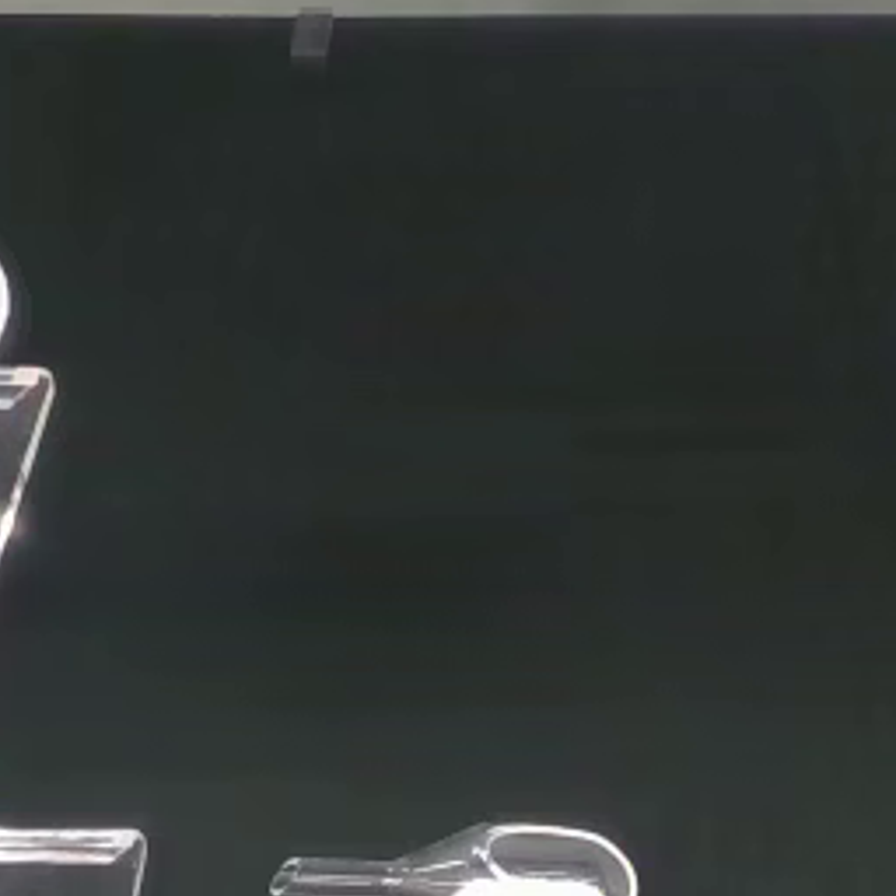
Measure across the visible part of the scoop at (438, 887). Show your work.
Real size: about 10.8 cm
Opposite edges: (271, 887), (635, 887)
Apparent size = 635 - 271 = 364 px
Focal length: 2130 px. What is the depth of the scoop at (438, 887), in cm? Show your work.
Distance from the camera = focal length * real size / apparent size = 2130 * 10.8 / 364 = 63.2 cm
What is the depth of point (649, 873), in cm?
63.9
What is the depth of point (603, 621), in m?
0.725
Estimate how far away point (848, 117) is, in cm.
98.8
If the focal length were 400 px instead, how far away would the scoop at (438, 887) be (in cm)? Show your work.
Distance from the camera = focal length * real size / apparent size = 400 * 10.8 / 364 = 11.9 cm
